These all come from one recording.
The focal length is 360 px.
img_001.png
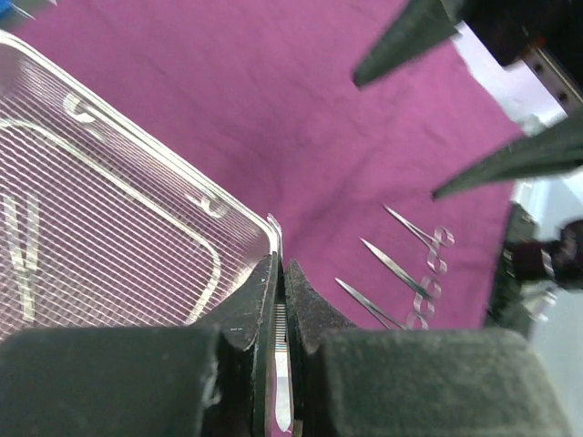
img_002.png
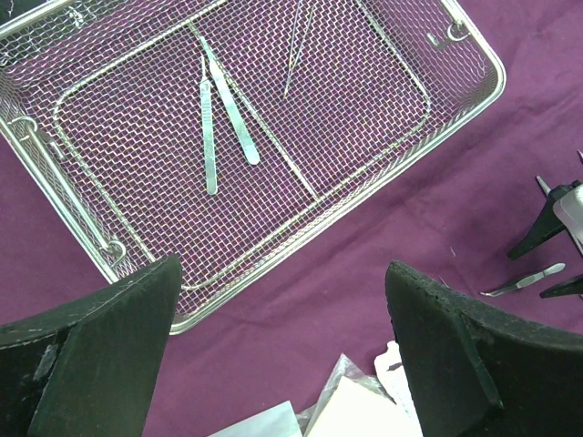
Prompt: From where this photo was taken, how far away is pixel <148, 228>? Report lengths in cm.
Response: 31.3 cm

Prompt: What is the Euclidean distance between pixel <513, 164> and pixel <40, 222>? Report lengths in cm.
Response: 45.1 cm

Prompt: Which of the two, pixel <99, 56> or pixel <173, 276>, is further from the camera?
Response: Pixel <99, 56>

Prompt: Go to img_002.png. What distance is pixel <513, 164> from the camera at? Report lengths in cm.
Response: 36.5 cm

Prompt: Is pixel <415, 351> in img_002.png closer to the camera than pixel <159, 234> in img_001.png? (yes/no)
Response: Yes

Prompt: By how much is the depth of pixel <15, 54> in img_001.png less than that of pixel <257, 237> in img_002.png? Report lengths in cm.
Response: 9.4 cm

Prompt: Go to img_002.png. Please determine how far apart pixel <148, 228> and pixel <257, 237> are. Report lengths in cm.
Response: 9.6 cm

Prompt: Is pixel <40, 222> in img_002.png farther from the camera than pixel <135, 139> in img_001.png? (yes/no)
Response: Yes

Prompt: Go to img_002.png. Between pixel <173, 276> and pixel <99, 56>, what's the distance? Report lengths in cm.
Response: 27.4 cm

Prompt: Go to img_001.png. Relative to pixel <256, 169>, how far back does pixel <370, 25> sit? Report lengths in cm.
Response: 12.2 cm

